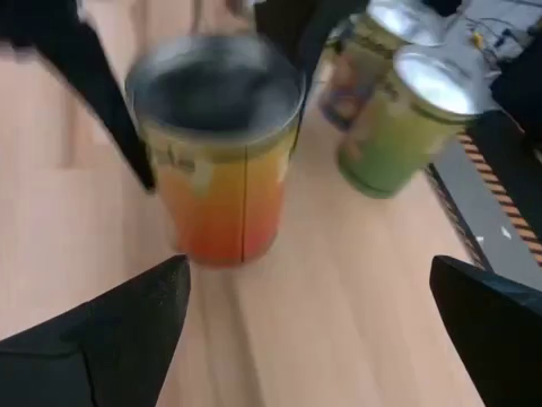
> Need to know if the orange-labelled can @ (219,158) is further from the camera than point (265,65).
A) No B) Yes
A) No
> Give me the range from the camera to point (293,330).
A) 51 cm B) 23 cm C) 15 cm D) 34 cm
B) 23 cm
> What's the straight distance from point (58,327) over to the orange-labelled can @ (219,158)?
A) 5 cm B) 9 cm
B) 9 cm
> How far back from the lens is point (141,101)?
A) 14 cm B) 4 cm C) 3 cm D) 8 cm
A) 14 cm
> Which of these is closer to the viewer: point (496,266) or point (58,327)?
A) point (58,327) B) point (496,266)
A) point (58,327)
